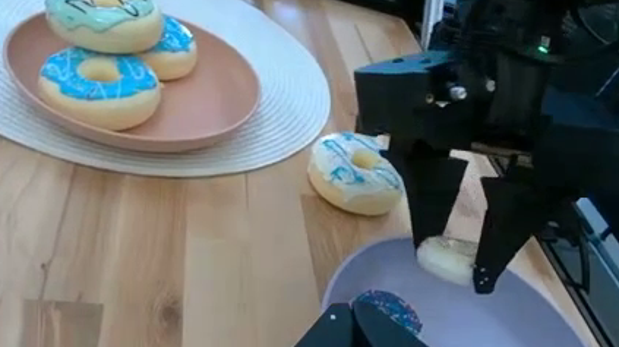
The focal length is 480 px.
After releasing the cream donut at column 104, row 16, which way in the camera image should the wrist move to get to the pale donut at column 354, row 177, right or left? -> Right
Which vertical line of a 3x3 composition grid lies farther from the cream donut at column 104, row 16: left or right? -> Right
